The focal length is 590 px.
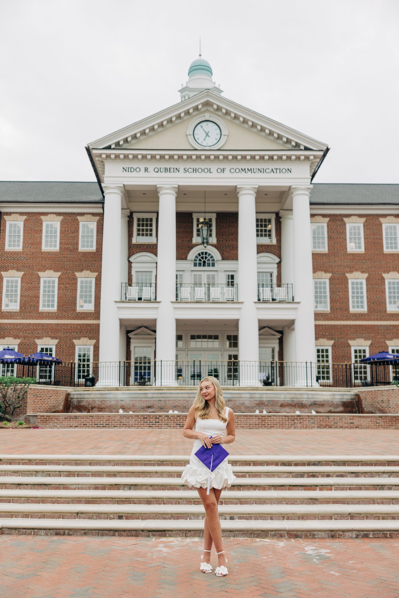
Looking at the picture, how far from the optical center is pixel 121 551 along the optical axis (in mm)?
6777

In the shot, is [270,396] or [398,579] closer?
[398,579]

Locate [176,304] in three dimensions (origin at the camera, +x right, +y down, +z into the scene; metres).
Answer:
(-1.13, 0.25, 28.52)

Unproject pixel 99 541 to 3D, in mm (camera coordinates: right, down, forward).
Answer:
(-1225, 2982, 7230)

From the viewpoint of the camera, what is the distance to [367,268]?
33.8 metres

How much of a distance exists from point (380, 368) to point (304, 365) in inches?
273

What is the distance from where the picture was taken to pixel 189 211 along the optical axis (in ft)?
110

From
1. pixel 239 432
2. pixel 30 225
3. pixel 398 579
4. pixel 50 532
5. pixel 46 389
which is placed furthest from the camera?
pixel 30 225

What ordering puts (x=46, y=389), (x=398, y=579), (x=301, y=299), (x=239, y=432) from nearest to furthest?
(x=398, y=579)
(x=239, y=432)
(x=46, y=389)
(x=301, y=299)

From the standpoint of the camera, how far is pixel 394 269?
33.8 meters

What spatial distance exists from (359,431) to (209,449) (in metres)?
12.6

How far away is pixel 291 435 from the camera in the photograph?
15.8 meters

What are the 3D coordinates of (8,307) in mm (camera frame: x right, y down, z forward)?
(-10651, 477, 32938)

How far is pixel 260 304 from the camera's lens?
28625mm

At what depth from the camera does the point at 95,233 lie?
33719mm

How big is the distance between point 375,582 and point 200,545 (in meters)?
2.18

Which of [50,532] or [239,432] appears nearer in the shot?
[50,532]

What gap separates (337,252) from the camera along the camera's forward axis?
3384 centimetres

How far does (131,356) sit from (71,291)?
5082mm

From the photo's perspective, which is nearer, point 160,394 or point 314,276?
point 160,394

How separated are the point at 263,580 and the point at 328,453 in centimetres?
528

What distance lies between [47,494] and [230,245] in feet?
85.2

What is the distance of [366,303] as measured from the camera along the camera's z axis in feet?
110
